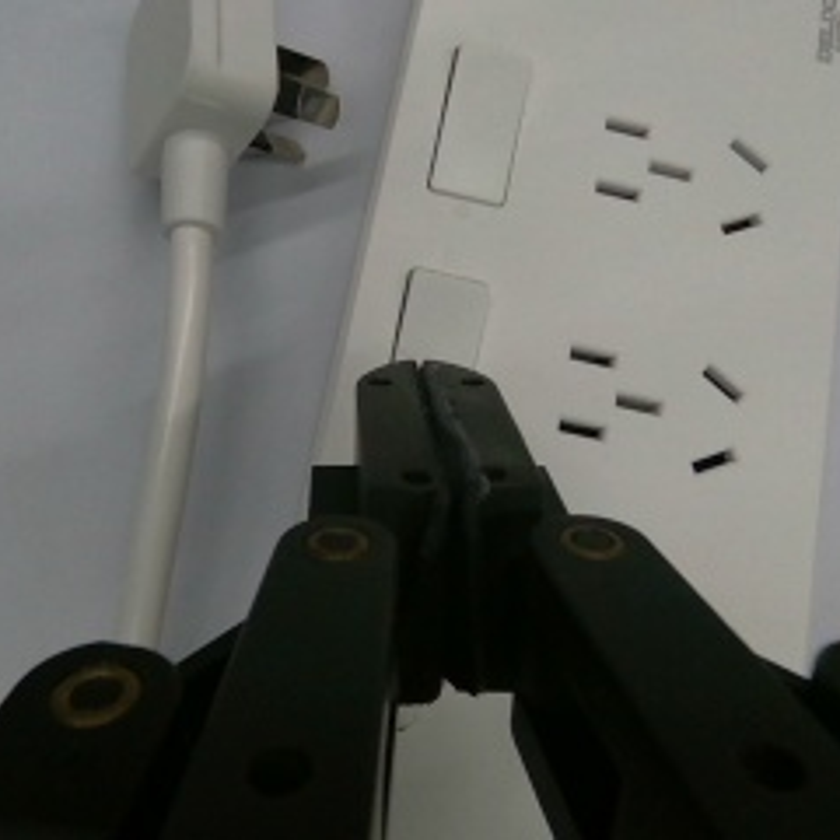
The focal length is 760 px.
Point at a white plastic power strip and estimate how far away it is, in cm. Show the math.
Location: (600, 243)
Edge pixels: (354, 294), (832, 334)
Size in the image = sqrt((832 - 354)**2 + (334 - 294)**2) = 480 px
Real size ~ 8.5 cm
Depth = focal length * real size / size in the image = 760 * 8.5 / 480 = 13.5 cm
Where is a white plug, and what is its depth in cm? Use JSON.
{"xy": [211, 75], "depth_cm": 12.1}
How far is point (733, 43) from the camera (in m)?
0.14
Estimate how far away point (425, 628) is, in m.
0.08
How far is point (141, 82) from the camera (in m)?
0.14
